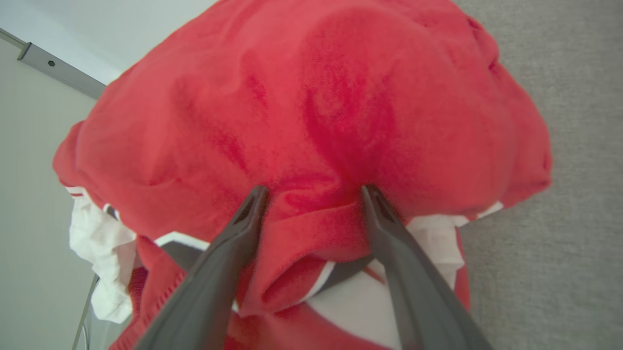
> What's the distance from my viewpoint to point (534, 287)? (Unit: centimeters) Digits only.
8.5
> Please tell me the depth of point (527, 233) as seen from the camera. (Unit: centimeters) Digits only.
9.1
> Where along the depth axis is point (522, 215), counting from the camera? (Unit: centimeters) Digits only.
9.3
